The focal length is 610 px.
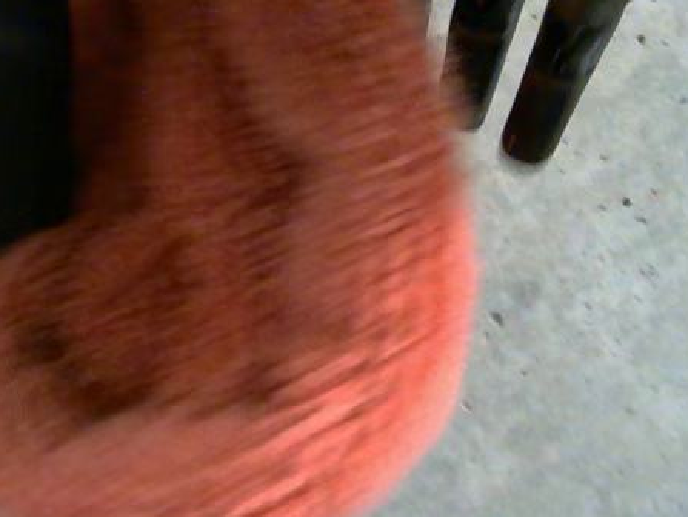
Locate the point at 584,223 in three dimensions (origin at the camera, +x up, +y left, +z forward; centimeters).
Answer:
(2.9, -20.1, 53.3)

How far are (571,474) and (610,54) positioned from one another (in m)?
0.358

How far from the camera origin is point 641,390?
1.778 feet

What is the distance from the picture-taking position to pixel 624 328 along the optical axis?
21.20 inches

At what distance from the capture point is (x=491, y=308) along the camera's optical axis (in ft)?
1.758

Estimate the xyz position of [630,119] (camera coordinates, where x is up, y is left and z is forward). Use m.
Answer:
(0.115, -0.235, 0.528)

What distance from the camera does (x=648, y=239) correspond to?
534 mm

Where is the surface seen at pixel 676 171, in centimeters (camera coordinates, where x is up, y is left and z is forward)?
(7.2, -27.4, 53.2)

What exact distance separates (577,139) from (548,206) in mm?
60

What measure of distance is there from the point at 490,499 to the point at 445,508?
0.040 meters

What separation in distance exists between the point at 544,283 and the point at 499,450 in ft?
0.495

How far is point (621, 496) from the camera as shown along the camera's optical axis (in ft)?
1.794

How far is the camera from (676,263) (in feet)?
1.758

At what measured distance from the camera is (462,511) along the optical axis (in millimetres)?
546

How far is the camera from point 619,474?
546 mm

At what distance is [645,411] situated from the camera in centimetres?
54.3

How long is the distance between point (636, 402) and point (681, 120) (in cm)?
23.9
